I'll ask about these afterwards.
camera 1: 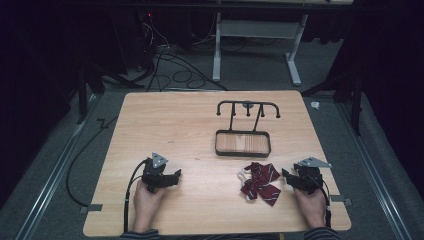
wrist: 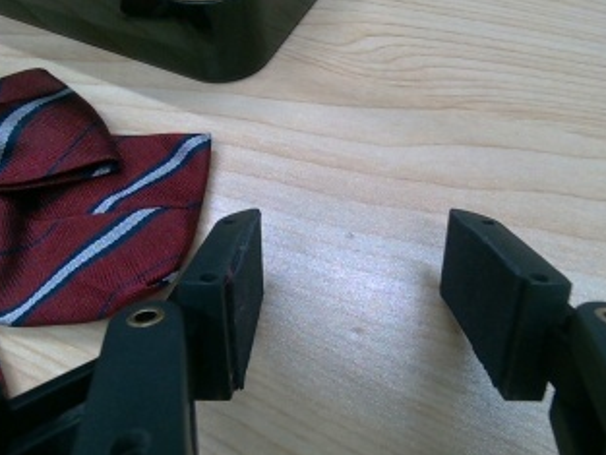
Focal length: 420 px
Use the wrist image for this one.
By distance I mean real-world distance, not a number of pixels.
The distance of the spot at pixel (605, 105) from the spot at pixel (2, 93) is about one hundred ninety-four millimetres.
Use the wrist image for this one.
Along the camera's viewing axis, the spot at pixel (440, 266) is one hundred twelve millimetres out.
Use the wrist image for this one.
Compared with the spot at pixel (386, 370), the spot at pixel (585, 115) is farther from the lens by thirty-eight millimetres.
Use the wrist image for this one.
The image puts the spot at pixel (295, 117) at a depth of one hundred thirty-nine millimetres.
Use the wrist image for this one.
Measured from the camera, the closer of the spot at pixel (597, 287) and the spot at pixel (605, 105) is the spot at pixel (597, 287).
